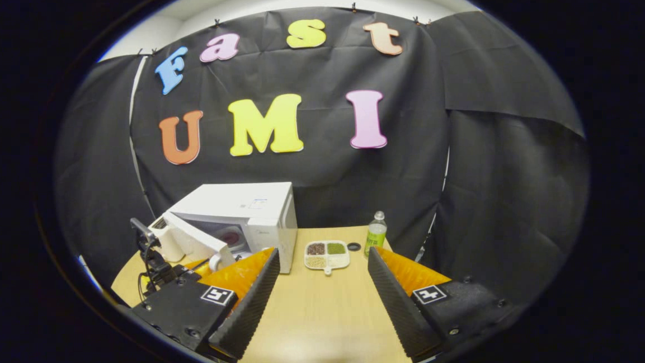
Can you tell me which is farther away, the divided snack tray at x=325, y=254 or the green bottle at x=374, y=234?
The divided snack tray.
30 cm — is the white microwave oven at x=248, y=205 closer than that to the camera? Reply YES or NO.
NO.
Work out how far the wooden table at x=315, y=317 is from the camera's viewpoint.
Around 34 cm.
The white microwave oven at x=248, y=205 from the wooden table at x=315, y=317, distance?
Around 42 cm.
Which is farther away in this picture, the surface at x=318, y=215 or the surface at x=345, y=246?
The surface at x=318, y=215.
